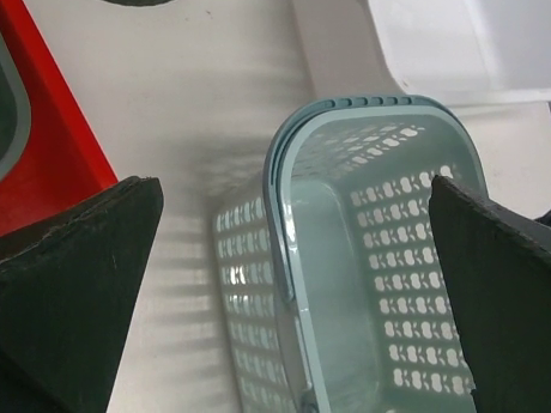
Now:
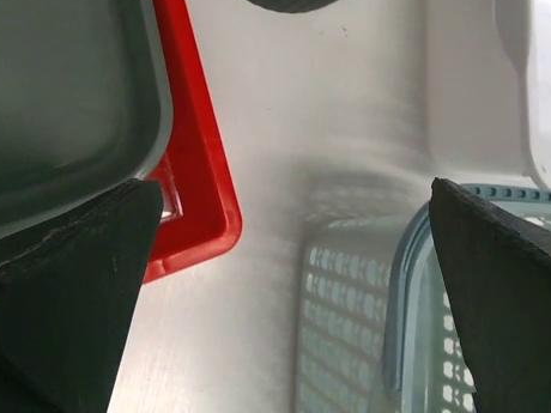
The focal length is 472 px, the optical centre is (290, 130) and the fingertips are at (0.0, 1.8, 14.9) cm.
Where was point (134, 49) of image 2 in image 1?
out of view
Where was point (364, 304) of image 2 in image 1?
[260, 240]
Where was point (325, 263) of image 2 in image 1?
[227, 224]
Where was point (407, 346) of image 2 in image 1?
[292, 254]
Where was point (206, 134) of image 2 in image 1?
[72, 126]
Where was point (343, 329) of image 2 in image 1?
[251, 275]
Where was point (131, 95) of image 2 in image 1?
out of view
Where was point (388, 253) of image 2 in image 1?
[265, 181]
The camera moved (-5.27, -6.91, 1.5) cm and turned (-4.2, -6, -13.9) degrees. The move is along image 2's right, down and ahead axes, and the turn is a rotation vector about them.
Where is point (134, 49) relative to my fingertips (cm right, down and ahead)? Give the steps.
In image 1: out of view, so can't triangulate
Estimated depth ≈ 33.6 cm
Right of the camera = (x - centre x) · depth / focal length = (134 - 290) · 33.6 / 472 = -11.1 cm
Down from the camera = (y - centre y) · depth / focal length = (49 - 130) · 33.6 / 472 = -5.8 cm
Offset = (right, down, depth) - fingertips = (-11.1, -5.8, 33.6) - (0.0, 1.8, 14.9) = (-11.1, -7.6, 18.7) cm
Would the fingertips close on that exact spot? no
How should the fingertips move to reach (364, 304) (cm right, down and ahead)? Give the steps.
In image 1: (260, 240)
Lens distortion: small
Corrected for the turn = (260, 240) rotated by (4.2, 6, 13.9) degrees = (288, 200)
Shift in y = 200 - 304 = -104 px
Pixels from centre = 200 - 130 = 70 px
Depth = (focal length · move down - pixels from centre · move ahead) / shift = (472 · (-6.91) - 70 · 1.5) / (-104) = (-3261.52 - 105) / (-104) = -3366.52 / (-104) = 32.4 cm
Right of the camera = (x - centre x) · depth / focal length = (364 - 290) · 32.4 / 472 = 5.1 cm
Down from the camera = (y - centre y) · depth / focal length = (304 - 130) · 32.4 / 472 = 11.9 cm
Offset = (right, down, depth) - fingertips = (5.1, 11.9, 32.4) - (0.0, 1.8, 14.9) = (5.1, 10.1, 17.5) cm
Would the fingertips close on that exact spot? no
